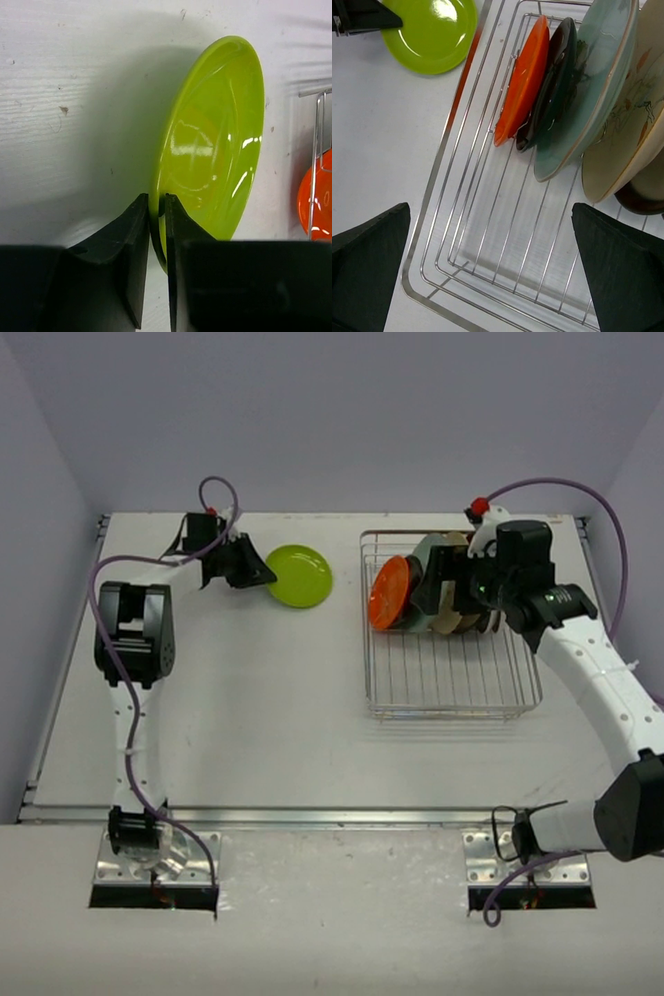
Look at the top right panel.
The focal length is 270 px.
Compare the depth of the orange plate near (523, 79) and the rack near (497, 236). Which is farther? The rack.
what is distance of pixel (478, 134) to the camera 404 mm.
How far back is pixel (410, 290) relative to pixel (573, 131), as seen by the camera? 94 mm.
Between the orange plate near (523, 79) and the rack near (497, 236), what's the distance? 222 mm.
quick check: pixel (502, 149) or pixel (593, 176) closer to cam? Pixel (593, 176).
